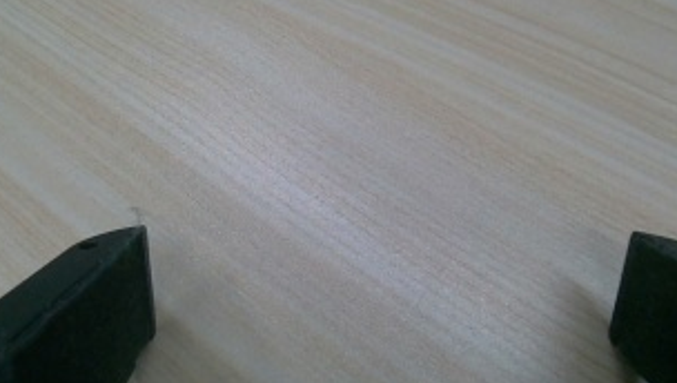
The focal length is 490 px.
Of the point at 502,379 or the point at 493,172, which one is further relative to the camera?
the point at 493,172

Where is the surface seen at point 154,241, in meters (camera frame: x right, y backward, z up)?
(-0.041, -0.106, -0.011)

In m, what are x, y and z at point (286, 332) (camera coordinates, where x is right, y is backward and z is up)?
(-0.011, -0.097, -0.029)

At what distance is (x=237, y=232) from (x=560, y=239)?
2.81 inches

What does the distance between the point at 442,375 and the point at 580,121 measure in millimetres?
73

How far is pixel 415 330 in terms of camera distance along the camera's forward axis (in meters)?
0.10

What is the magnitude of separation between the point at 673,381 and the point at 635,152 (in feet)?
0.21

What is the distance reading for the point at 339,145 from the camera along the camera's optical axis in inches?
4.67

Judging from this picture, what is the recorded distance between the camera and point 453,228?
108 millimetres

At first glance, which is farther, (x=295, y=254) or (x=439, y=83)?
(x=439, y=83)

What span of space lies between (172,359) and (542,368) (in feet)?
0.24

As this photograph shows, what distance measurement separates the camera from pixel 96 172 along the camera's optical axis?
11.4 cm

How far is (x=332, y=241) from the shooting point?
0.11 m

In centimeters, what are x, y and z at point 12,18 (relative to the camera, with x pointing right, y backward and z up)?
(-9.4, -14.0, 5.0)

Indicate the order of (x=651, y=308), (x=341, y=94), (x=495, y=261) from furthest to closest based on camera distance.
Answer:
(x=341, y=94), (x=495, y=261), (x=651, y=308)

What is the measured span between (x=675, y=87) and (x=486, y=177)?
60mm

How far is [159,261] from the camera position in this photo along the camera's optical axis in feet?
0.34

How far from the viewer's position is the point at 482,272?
0.10 meters

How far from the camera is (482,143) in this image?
119mm

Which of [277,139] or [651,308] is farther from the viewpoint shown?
[277,139]

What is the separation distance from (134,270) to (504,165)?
8.5 centimetres

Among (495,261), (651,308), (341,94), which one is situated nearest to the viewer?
(651,308)

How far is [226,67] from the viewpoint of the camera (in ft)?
0.43
